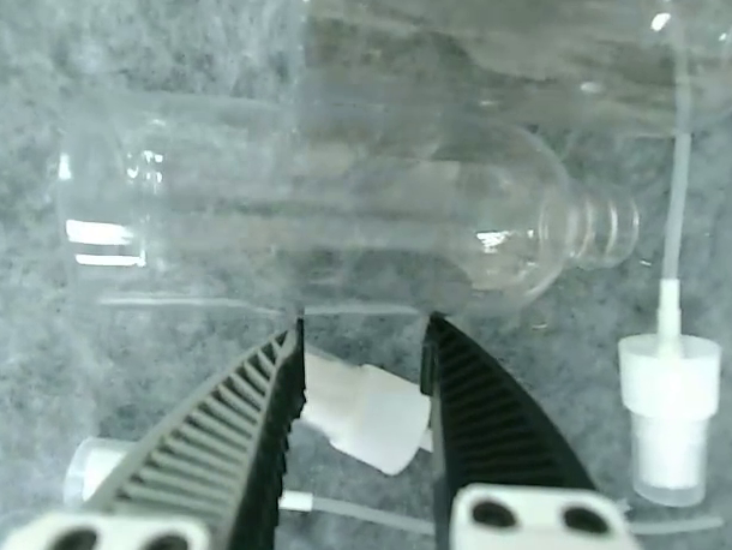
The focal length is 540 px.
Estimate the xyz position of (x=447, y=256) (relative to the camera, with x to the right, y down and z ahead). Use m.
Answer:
(0.019, -0.004, 0.130)

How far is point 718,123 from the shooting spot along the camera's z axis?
0.125 m

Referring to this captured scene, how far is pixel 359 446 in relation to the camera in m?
0.141

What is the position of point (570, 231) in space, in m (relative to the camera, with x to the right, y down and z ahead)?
(0.048, -0.010, 0.128)

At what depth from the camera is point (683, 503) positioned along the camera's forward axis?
14.8 centimetres

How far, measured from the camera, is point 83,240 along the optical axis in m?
0.127

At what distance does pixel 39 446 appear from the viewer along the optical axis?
0.140 metres

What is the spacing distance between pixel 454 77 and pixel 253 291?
0.222 feet

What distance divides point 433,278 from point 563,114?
47 millimetres

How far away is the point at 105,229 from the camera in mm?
127

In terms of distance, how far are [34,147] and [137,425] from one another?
7.2 cm

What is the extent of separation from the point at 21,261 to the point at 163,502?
0.080 metres

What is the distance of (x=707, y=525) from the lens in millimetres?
154

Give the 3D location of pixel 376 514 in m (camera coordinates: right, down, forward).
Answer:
(0.003, 0.065, 0.148)

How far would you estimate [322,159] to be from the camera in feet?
0.406

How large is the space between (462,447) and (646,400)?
0.075 metres

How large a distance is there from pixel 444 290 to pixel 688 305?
61 mm

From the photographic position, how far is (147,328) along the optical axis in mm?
133
